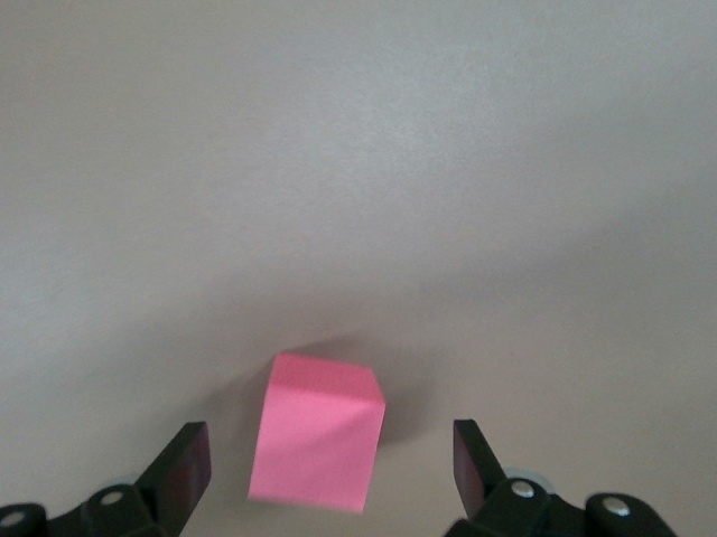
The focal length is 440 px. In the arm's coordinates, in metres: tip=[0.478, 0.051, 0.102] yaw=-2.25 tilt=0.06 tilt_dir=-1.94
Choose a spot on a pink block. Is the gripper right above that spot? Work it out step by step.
Pink block: at (325, 405)
Going straight down, the gripper lands at: (332, 348)
Error right in the image ≈ -0.004 m
Error up in the image ≈ -0.013 m
Image right, in the arm's axes = (cos(yaw), sin(yaw)) = (cos(-2.25), sin(-2.25)) = (-0.628, -0.778)
Image up, in the arm's axes = (-sin(yaw), cos(yaw)) = (0.778, -0.628)
Move = error right · image right + error up · image up = -0.004 · (-0.628, -0.778) + (-0.013) · (0.778, -0.628) = (-0.008, 0.011) m
Target = tip + move = (0.478, 0.051) + (-0.008, 0.011) = (0.470, 0.062) m
Length of the move = √((-0.008)² + 0.011²) = 0.014 m
Lined up (within 0.02 m)? 0.014 < 0.02, so yes
